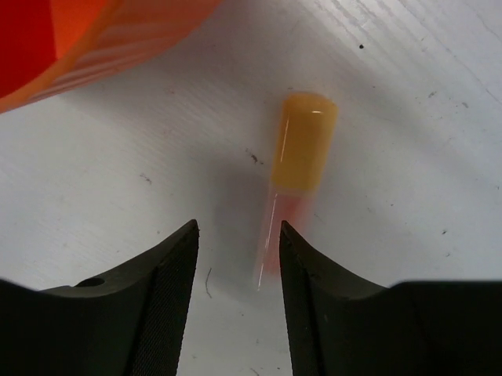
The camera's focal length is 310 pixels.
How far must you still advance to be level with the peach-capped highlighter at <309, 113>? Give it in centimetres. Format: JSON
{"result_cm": 3.5}
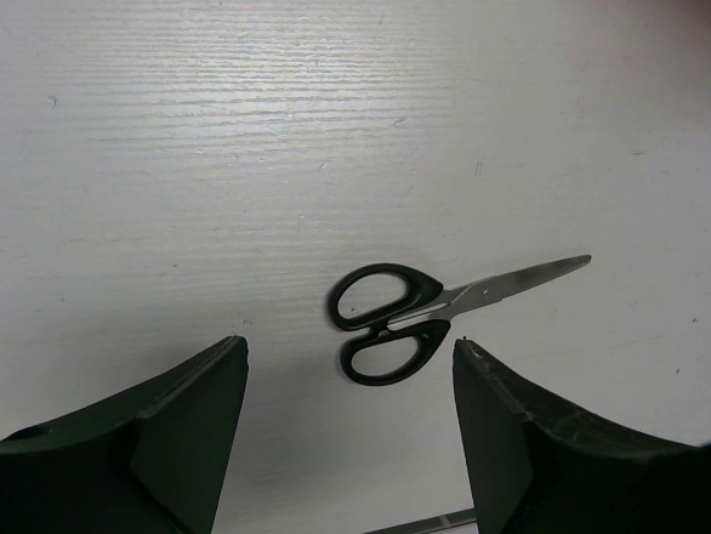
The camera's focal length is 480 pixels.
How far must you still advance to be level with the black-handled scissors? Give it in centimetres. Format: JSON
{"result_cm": 7.6}
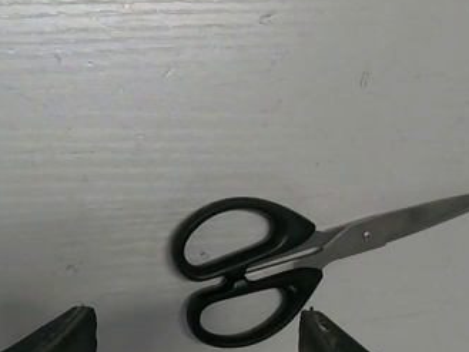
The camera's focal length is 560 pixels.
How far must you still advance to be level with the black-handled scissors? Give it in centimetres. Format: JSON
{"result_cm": 7.4}
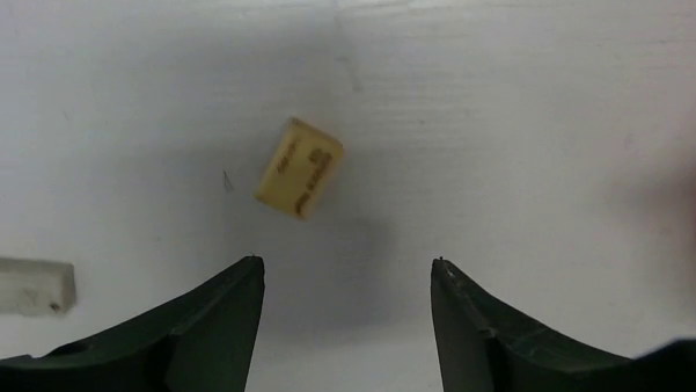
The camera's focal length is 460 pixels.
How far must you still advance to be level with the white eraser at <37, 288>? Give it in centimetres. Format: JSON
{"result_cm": 0.9}
